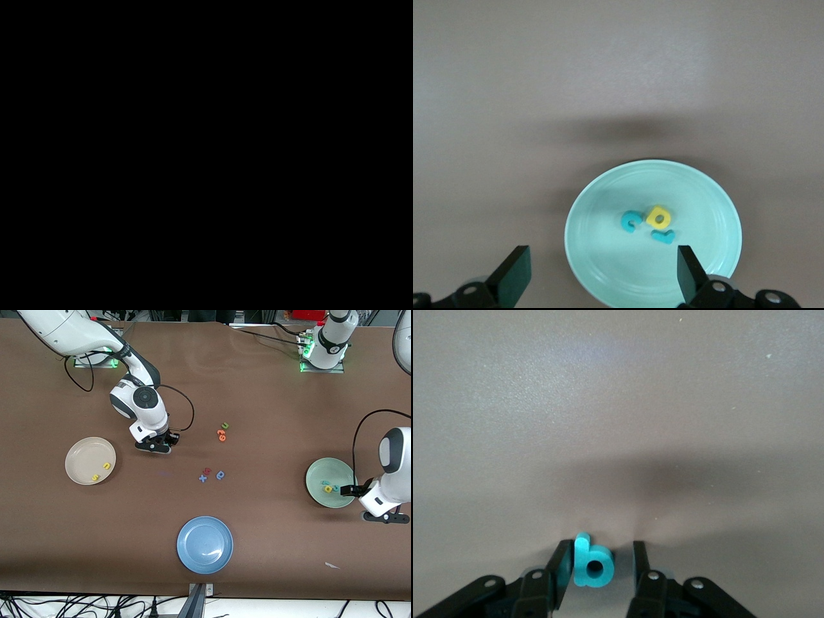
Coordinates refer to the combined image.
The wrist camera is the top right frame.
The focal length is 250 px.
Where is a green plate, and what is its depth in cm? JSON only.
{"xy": [605, 257], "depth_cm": 30.7}
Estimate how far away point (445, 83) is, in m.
0.277
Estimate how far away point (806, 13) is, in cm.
24.7
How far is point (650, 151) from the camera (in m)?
0.285
